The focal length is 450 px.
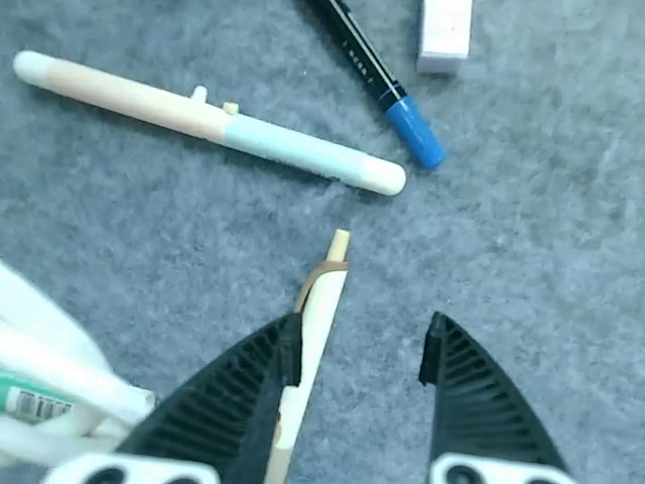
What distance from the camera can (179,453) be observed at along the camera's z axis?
0.259ft

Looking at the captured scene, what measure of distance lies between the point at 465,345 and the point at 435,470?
4.4 centimetres

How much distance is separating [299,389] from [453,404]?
7.2cm

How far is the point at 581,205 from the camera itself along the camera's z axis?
0.16 meters

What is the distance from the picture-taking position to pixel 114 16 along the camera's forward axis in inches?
6.44

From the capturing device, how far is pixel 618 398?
15.8 cm

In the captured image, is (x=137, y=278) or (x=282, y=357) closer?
(x=282, y=357)

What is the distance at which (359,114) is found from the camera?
16.0 centimetres

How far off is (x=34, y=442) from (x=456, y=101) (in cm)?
17.1

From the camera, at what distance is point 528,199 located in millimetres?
158

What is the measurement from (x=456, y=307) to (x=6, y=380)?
0.15 meters

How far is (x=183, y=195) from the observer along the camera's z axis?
163 mm

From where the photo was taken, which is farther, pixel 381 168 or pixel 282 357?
pixel 381 168

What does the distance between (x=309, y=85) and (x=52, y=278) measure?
4.57 inches

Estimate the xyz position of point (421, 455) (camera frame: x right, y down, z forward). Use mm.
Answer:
(31, 75, 160)

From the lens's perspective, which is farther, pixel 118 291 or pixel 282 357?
pixel 118 291

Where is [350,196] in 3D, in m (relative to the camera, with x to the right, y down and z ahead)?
(0.006, -0.016, 0.161)

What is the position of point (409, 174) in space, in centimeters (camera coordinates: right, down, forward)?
(2.7, -2.4, 16.0)

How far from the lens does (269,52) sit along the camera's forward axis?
16.2 centimetres

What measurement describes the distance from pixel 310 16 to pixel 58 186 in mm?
109

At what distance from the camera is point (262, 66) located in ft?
0.53
